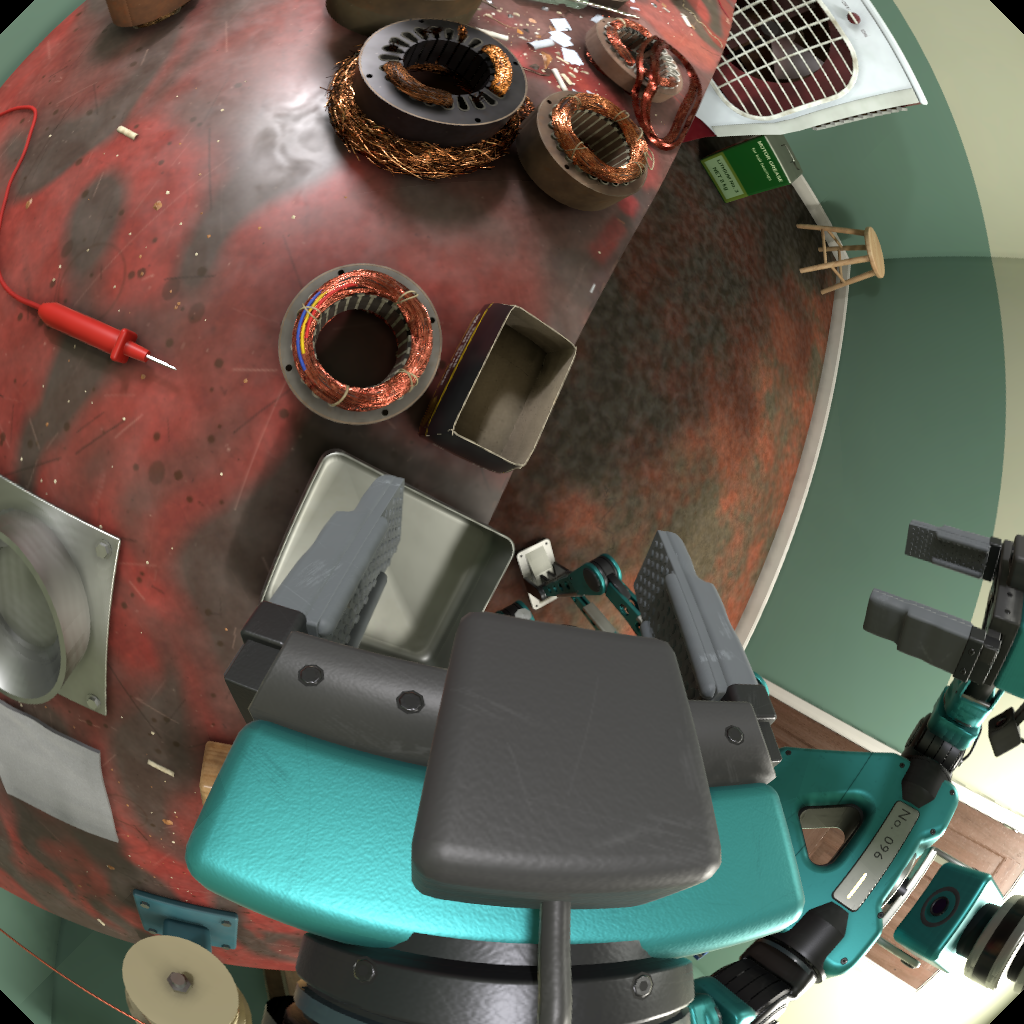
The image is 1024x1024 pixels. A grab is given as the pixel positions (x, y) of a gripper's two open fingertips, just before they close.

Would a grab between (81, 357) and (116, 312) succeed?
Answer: Yes

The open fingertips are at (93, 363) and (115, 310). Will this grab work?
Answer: Yes

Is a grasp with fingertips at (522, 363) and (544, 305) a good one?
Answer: Yes

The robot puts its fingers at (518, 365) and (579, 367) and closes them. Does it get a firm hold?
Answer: Yes

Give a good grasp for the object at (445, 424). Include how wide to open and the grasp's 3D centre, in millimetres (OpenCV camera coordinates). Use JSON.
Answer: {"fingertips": [[461, 467], [475, 438]], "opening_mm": 23, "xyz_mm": [-30, -41, 292]}

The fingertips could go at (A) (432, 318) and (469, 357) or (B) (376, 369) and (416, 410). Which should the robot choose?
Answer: B

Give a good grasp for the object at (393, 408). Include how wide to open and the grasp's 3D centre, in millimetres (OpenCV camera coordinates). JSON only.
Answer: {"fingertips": [[310, 271], [356, 323]], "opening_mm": 47, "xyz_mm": [-110, -133, 221]}

